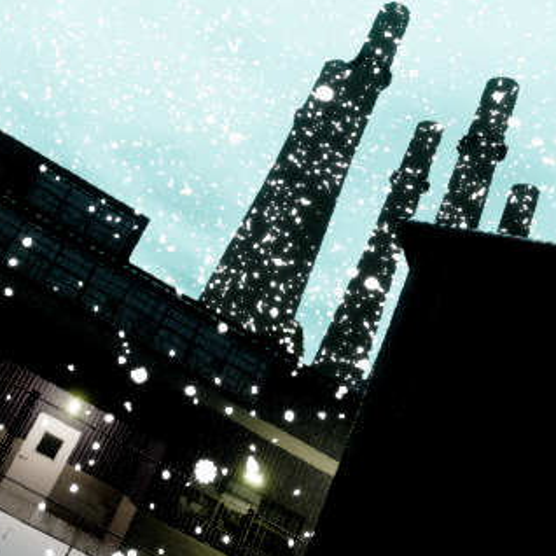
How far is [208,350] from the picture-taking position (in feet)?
60.1

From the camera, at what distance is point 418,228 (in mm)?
2153

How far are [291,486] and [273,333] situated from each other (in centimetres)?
2281

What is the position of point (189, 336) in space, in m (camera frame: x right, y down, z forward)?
(-2.94, 1.85, 18.08)

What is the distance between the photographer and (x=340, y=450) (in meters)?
19.7

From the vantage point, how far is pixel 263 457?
18437 mm

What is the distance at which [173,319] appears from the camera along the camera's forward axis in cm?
1794

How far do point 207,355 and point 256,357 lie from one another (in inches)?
66.9

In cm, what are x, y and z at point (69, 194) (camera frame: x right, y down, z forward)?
(-790, -313, 1987)

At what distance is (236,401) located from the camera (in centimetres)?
1833

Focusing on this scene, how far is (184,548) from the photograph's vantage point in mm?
16959

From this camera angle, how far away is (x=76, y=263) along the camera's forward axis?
1678 centimetres

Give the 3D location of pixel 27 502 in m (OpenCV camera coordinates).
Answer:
(-7.78, 6.92, 16.81)

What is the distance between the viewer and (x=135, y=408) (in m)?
16.9
